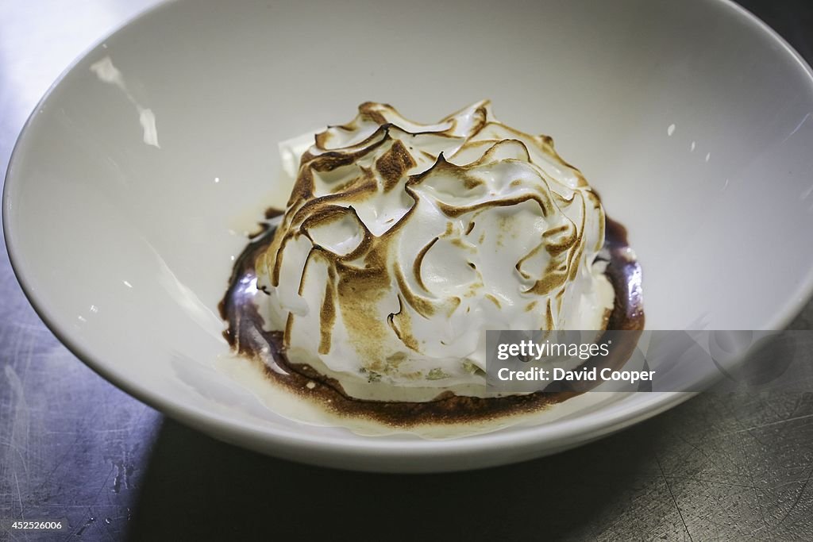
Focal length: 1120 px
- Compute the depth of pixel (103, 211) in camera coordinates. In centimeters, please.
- I'd estimate 30.6 centimeters.
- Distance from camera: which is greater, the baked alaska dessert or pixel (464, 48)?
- Pixel (464, 48) lies farther out.
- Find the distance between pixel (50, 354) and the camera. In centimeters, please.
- The camera is 32.7 centimeters from pixel (50, 354).
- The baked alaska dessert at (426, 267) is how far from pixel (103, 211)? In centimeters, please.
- The distance is about 9.3 centimeters.
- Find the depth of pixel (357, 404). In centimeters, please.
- Somewhere near 28.7 centimeters.
